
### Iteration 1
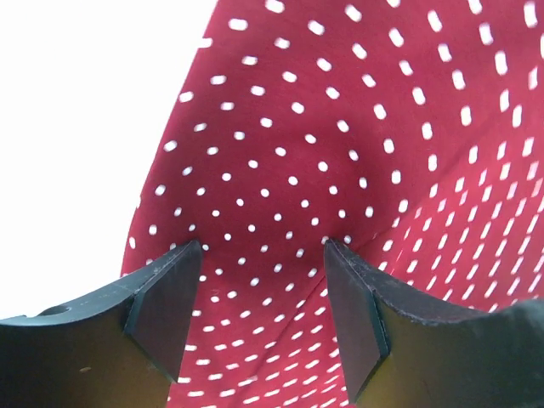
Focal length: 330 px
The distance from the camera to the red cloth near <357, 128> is 0.128 m.
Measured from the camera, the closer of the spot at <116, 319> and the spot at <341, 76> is the spot at <116, 319>.
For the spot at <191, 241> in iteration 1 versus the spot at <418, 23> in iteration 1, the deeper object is the spot at <191, 241> in iteration 1.
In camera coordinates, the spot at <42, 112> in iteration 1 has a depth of 0.122 m.

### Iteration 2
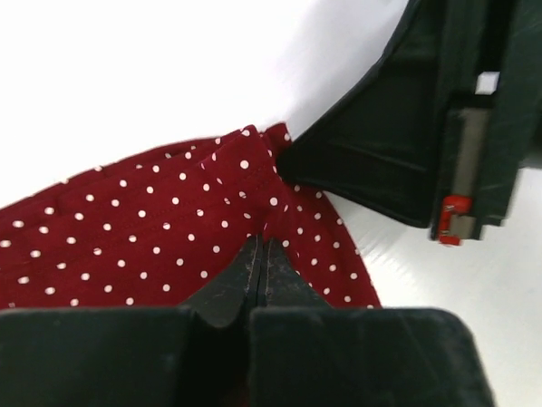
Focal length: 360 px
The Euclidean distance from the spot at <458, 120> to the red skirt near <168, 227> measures 0.132 m.

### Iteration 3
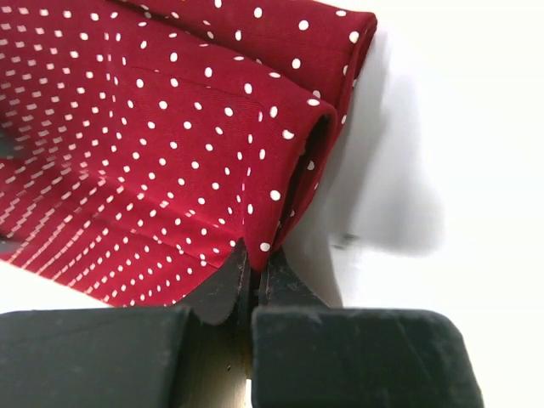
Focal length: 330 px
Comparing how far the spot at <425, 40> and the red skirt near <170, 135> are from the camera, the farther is the red skirt near <170, 135>.
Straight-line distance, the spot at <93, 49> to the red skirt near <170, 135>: 0.064 m.
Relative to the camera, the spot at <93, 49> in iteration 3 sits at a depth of 0.170 m.
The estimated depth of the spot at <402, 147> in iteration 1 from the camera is 0.132 m.
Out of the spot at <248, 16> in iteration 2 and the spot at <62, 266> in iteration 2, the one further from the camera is the spot at <248, 16> in iteration 2.
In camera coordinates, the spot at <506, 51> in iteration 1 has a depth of 0.119 m.
